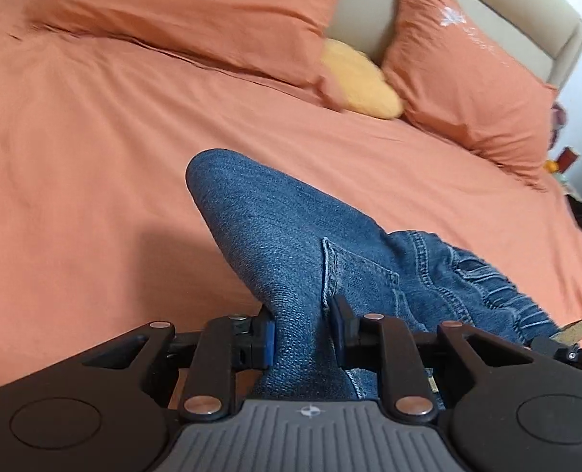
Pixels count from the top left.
- Looking at this photo, what's the depth of the spot at (503, 428)?
- About 0.048 m
- The spot at (117, 85) closer than the spot at (450, 170)?
- Yes
- How far back from the lens is the spot at (527, 282)?
- About 0.496 m
- What depth would a depth sensor at the camera report for the spot at (318, 348)?
- About 0.129 m
- How far do you reckon the spot at (318, 348) is from the spot at (527, 282)?
- About 0.534 m
- The spot at (479, 101) and the spot at (231, 343): which is further from the camera?
- The spot at (479, 101)
- Measure the straight-line distance from the spot at (117, 85) to the spot at (450, 170).
- About 0.635 m
